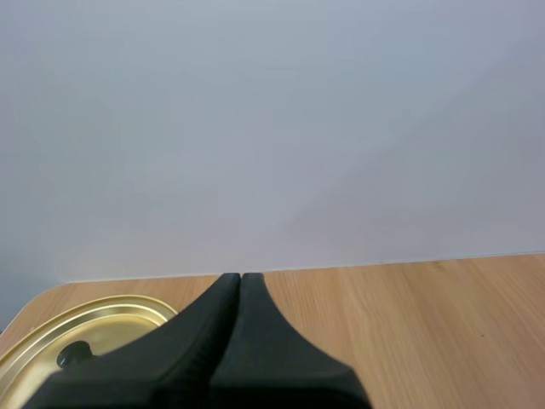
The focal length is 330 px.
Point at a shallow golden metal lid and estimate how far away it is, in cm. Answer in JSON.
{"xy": [106, 323], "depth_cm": 31.1}
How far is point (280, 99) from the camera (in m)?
0.334
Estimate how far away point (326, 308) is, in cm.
39.3
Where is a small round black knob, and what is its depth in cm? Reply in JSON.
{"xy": [77, 353], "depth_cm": 24.7}
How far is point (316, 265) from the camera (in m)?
0.456
